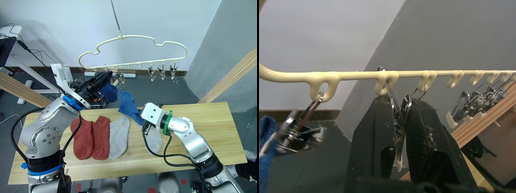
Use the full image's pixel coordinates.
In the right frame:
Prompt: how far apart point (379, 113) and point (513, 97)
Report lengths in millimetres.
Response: 533 mm

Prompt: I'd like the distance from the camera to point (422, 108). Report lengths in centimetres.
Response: 8.5 cm

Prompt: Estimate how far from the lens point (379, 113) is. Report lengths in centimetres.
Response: 7.6 cm

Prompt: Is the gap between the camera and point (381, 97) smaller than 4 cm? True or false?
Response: false

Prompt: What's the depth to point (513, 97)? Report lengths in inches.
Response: 19.1 in

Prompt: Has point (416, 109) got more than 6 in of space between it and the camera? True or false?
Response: false

